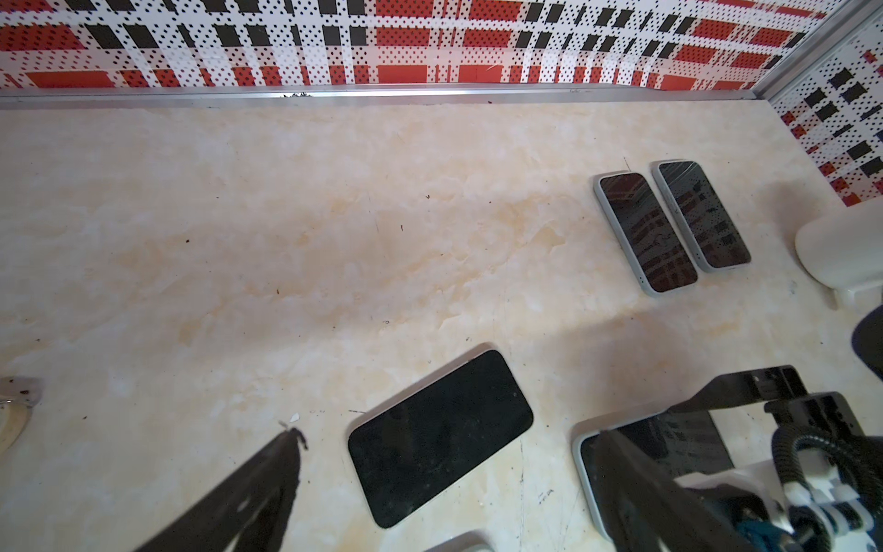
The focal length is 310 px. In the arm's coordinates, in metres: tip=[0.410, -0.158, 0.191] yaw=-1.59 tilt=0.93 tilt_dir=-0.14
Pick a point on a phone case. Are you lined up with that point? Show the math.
Phone case: pixel (688, 234)
Going straight down, the gripper lands at: (408, 441)
Error right in the picture ≈ 0.330 m
Error up in the picture ≈ 0.209 m
Picture right, in the arm's axes = (cos(yaw), sin(yaw)) = (cos(-1.59), sin(-1.59)) = (-0.019, -1.000)
Picture up, in the arm's axes = (-sin(yaw), cos(yaw)) = (1.000, -0.019)
Move = error right × picture right + error up × picture up = 0.330 × (-0.019, -1.000) + 0.209 × (1.000, -0.019) = (0.203, -0.334) m
Goal = tip + move = (0.410, -0.158) + (0.203, -0.334) = (0.613, -0.492) m
Length of the move = √(0.203² + (-0.334)²) = 0.391 m
Lined up (within 0.02 m)? 0.391 ≥ 0.02, so no
